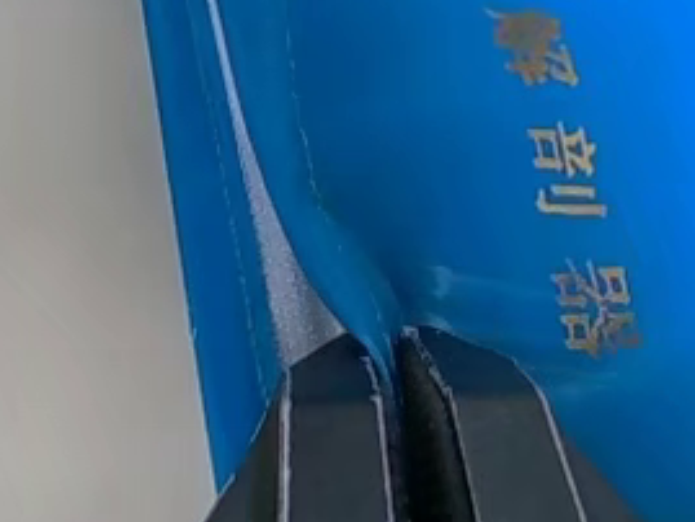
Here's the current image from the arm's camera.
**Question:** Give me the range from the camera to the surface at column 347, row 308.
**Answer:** The surface at column 347, row 308 sits about 3.6 in away.

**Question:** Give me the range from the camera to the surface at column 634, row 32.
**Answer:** The surface at column 634, row 32 sits about 5.5 in away.

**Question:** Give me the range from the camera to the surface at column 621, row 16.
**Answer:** The surface at column 621, row 16 sits about 5.5 in away.

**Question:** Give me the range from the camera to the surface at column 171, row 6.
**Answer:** The surface at column 171, row 6 sits about 4.8 in away.

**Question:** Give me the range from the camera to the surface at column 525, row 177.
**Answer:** The surface at column 525, row 177 sits about 4.6 in away.

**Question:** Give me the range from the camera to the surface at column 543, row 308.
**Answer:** The surface at column 543, row 308 sits about 4.3 in away.

